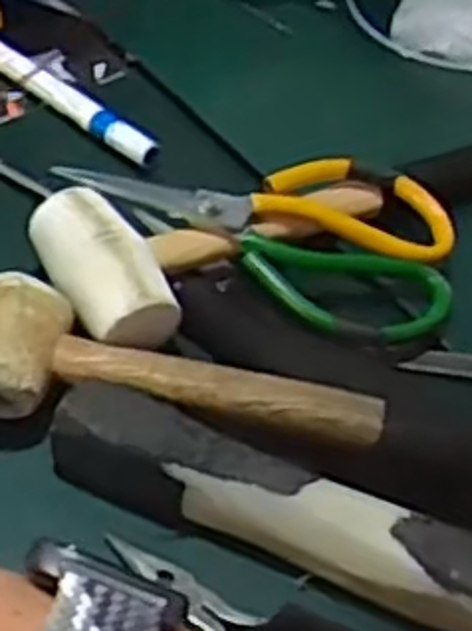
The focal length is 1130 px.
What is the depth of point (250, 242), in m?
0.54
